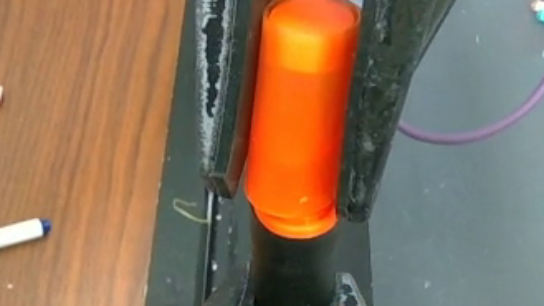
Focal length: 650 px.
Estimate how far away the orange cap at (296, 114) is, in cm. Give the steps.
True size ≈ 1.4 cm
Edge pixels: (253, 109), (345, 121)
Size in the image = √((345 − 253)² + (121 − 109)²) = 93 px
Distance from the camera = focal length × true size ÷ size in the image = 650 × 1.4 ÷ 93 = 9.8 cm
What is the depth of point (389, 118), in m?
0.094
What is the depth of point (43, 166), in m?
0.373
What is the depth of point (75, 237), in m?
0.361
